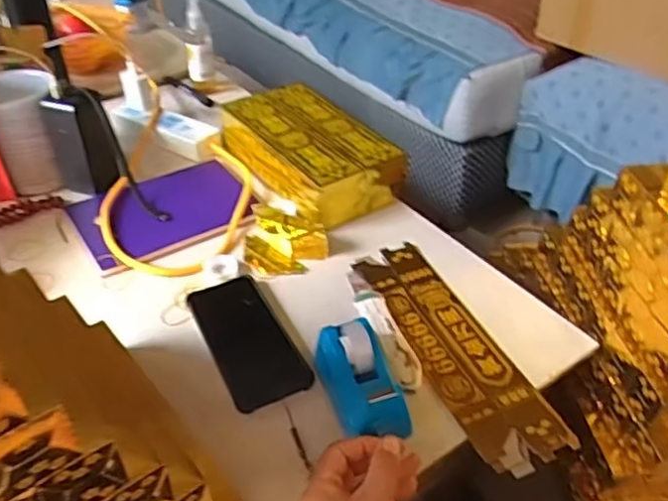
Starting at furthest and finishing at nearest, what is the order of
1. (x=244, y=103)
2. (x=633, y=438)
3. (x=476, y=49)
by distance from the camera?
1. (x=476, y=49)
2. (x=244, y=103)
3. (x=633, y=438)

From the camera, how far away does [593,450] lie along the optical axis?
24.64 inches

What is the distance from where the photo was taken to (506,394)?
0.579 metres

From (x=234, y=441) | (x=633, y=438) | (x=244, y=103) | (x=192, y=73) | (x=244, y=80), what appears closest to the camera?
(x=234, y=441)

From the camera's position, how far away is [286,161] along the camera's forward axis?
78.2 centimetres

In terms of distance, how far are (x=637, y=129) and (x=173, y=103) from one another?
2.831 ft

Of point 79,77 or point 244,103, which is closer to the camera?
point 244,103

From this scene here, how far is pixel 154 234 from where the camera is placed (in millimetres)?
739

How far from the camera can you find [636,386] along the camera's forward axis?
586mm

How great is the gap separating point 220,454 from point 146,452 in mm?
153

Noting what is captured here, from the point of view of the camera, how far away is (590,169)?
1.272 meters

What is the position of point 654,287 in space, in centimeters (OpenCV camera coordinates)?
(28.7, 3.3, 56.6)

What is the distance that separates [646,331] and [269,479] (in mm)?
368

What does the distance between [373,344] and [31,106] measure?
1.709ft

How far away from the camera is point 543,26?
4.624 ft

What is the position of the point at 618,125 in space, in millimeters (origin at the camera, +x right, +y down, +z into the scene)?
(558, -245, 1238)

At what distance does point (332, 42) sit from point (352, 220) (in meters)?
1.025

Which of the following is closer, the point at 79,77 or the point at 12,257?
the point at 12,257

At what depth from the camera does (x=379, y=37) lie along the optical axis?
5.022 feet

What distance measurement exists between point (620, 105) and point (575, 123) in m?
0.094

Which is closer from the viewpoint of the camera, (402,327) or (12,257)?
(402,327)

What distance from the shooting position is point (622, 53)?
1.283 meters

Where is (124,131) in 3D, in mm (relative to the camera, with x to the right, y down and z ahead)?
(-316, -179, 947)
